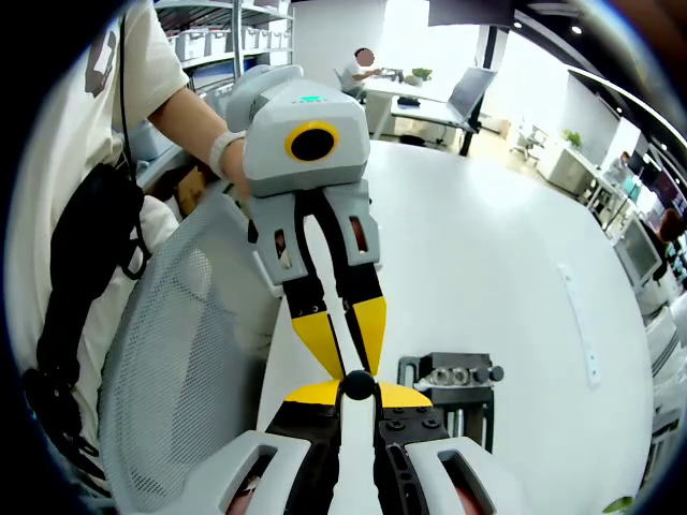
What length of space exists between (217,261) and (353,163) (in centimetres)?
21.8

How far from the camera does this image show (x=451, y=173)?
1.820ft

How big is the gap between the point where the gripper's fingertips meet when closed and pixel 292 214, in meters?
0.109

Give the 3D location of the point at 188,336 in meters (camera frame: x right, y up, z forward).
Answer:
(-0.191, -0.072, 0.204)

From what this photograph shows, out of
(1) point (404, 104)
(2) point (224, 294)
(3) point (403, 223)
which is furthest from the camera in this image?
(1) point (404, 104)

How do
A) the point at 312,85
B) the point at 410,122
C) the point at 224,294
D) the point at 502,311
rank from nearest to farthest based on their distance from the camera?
the point at 312,85, the point at 224,294, the point at 502,311, the point at 410,122

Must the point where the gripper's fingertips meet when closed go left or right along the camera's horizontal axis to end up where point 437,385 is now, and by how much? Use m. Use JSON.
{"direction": "right", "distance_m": 0.082}

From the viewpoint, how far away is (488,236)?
0.414 metres

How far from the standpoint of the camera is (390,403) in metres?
0.085

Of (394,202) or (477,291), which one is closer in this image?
(477,291)

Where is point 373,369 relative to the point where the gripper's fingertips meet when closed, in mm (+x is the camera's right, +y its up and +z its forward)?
(7, 4, 4)

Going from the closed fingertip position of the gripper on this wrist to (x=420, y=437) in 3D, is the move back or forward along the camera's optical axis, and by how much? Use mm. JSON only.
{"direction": "back", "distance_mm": 66}

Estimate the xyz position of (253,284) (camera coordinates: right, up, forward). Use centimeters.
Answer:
(-14.3, -1.5, 30.1)

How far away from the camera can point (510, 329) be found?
0.966 feet

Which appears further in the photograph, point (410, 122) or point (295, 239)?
point (410, 122)

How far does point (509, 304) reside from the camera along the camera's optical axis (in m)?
0.322

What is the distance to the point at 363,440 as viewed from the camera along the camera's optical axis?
21.0 centimetres

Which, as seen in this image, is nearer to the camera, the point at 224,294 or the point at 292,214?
the point at 292,214

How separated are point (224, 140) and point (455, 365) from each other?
0.353 m

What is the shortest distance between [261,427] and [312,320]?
19.7 cm

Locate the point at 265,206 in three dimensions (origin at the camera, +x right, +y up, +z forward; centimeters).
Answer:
(-5.8, 4.4, 13.5)

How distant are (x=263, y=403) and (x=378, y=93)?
219.8 cm

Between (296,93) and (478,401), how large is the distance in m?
0.312

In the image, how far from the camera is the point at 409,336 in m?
0.289

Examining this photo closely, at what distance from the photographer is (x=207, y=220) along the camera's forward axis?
22.1 cm

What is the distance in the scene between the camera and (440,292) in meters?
0.330

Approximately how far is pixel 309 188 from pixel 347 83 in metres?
3.463
